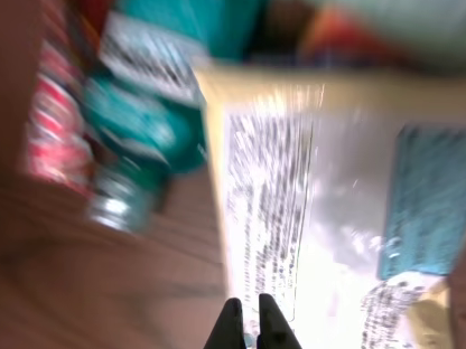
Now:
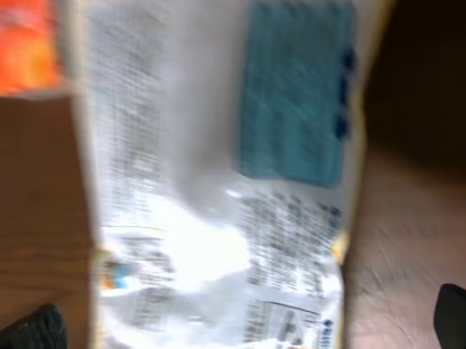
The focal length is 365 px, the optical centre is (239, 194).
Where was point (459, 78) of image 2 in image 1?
out of view
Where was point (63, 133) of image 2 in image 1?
hidden
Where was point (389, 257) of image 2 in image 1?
out of view
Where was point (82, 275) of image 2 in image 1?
hidden
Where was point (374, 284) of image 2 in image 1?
out of view
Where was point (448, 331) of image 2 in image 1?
on the gripper
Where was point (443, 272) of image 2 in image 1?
out of view
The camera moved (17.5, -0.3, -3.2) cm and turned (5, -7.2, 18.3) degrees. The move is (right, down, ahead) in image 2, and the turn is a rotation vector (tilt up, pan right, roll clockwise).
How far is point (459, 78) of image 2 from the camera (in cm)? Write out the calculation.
Match in image 1: out of view, so can't triangulate
Depth ≈ 13.3 cm
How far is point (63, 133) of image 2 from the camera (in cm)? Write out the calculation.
Match in image 1: hidden, so can't triangulate
Depth ≈ 20.9 cm
